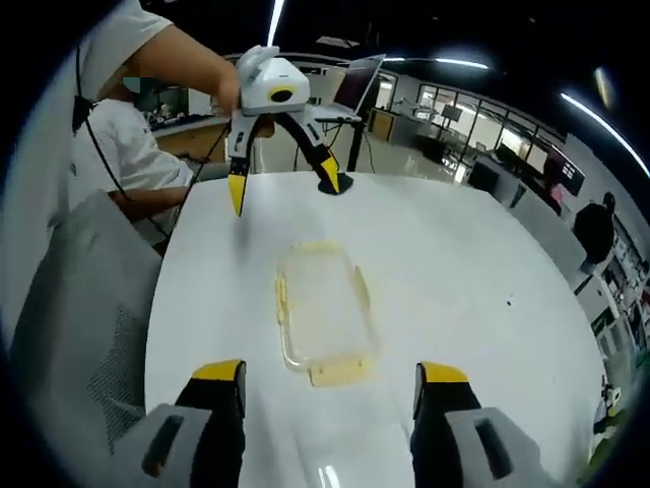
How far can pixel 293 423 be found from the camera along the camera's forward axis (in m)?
0.159

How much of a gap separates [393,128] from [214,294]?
15.686 ft

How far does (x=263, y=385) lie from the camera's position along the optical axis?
182mm

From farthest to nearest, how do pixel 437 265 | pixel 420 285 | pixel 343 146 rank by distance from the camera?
pixel 343 146, pixel 437 265, pixel 420 285

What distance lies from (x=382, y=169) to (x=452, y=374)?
302.2 cm

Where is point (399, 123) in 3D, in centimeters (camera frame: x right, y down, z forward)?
(156.8, -290.5, 369.2)

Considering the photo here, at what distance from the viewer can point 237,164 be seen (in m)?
0.216

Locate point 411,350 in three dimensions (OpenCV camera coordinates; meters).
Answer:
(0.105, 0.110, 0.230)

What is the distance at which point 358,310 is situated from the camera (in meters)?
0.261

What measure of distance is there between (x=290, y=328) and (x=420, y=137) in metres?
5.216

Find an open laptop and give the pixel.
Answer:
(350, 86)

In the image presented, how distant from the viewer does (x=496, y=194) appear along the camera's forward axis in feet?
8.917

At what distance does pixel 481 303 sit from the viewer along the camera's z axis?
0.294m

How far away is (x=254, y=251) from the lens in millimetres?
311

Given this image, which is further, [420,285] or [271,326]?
[420,285]

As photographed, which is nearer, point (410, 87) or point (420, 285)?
point (420, 285)

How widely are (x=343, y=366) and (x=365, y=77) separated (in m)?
0.749

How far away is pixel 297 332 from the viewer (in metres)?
0.230
